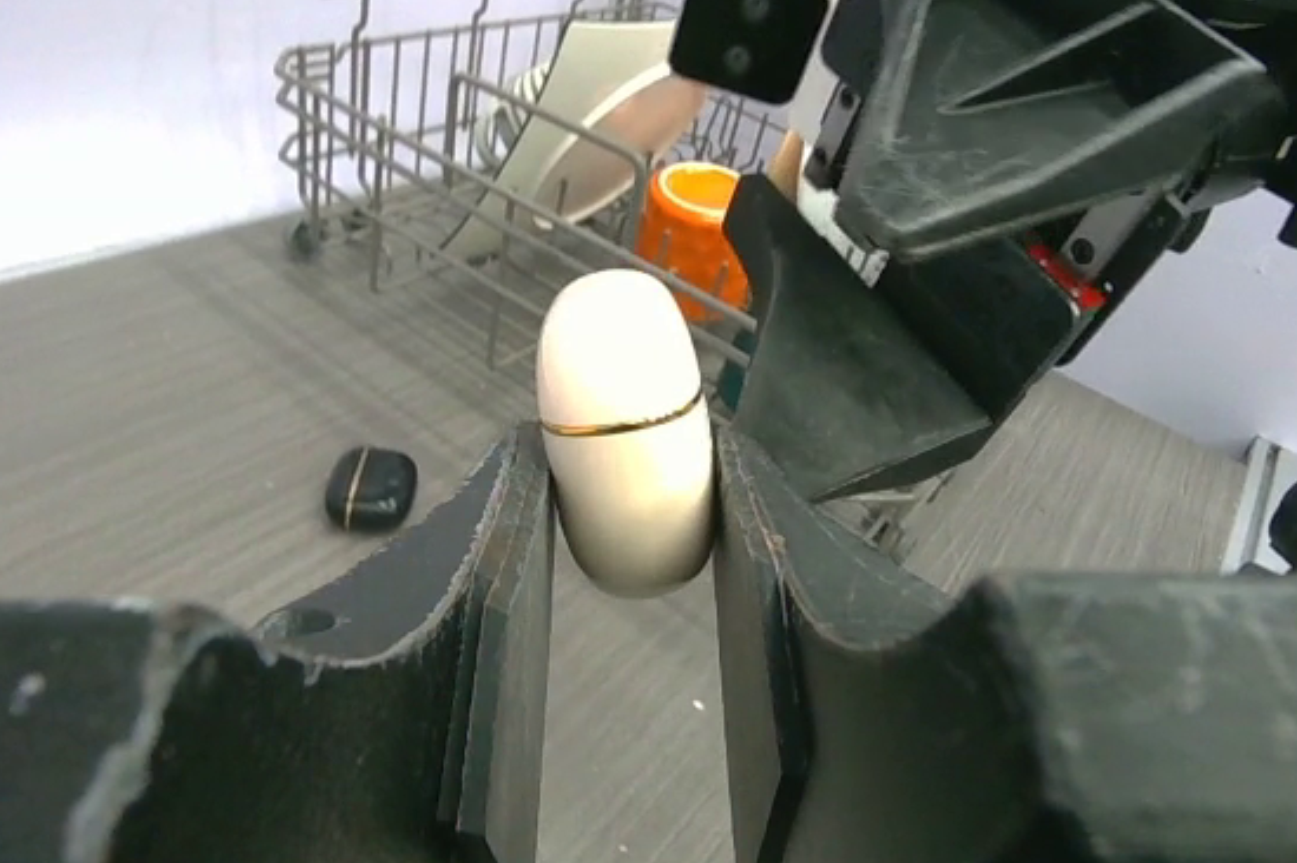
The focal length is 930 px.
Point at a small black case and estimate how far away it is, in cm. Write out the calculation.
Location: (373, 489)
Opposite edges: (324, 490), (416, 490)
Size in pixels = 416 - 324 = 92 px
Actual size ≈ 4.6 cm
Depth = focal length * actual size / size in pixels = 930 * 4.6 / 92 = 46.5 cm
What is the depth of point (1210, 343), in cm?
77.0
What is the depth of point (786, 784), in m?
0.064
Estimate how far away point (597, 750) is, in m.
0.404
